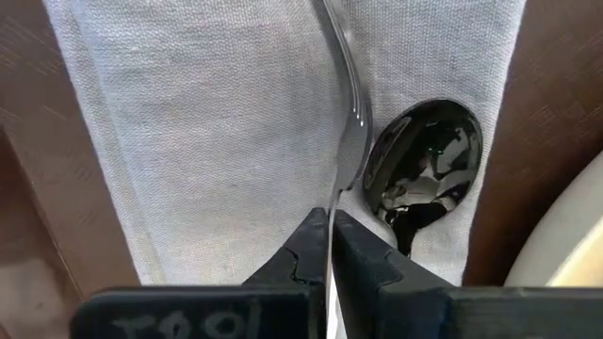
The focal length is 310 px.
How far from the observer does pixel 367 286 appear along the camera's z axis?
0.064 metres

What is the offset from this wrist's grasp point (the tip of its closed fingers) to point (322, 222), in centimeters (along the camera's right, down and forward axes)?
(-0.4, -0.4, -1.7)

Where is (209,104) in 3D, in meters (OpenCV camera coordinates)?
(-0.027, -0.019, 0.087)

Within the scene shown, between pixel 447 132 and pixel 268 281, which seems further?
pixel 447 132

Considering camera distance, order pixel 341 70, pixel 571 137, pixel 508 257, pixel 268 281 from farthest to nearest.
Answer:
pixel 508 257 → pixel 571 137 → pixel 341 70 → pixel 268 281

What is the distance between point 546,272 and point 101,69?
0.146m

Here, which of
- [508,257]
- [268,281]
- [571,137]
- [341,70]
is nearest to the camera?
[268,281]

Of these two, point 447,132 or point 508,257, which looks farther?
point 508,257

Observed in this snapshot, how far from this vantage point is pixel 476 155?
0.096m

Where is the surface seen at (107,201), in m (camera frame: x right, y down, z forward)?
(-0.063, 0.009, 0.098)

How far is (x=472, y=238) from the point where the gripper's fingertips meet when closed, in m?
0.059

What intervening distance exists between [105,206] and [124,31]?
5.5 centimetres

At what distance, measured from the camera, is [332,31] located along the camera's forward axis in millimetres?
82

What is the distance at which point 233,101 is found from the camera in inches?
3.41

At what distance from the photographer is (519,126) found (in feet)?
0.340

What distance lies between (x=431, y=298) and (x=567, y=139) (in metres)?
0.106

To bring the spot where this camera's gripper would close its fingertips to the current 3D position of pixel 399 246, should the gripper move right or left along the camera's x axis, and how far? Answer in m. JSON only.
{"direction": "right", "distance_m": 0.025}

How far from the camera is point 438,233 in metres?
0.115

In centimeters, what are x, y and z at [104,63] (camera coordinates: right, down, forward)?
(-5.3, -2.9, 8.0)

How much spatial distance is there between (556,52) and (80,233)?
6.57 inches

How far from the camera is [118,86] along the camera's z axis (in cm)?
8.3

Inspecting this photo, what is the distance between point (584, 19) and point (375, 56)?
68mm

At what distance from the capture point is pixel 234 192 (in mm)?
100

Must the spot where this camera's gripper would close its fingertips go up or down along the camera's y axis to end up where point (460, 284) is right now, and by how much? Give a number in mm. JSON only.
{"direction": "down", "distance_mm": 30}

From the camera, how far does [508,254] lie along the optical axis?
0.127 meters

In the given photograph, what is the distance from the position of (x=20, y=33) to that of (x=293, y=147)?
0.252ft
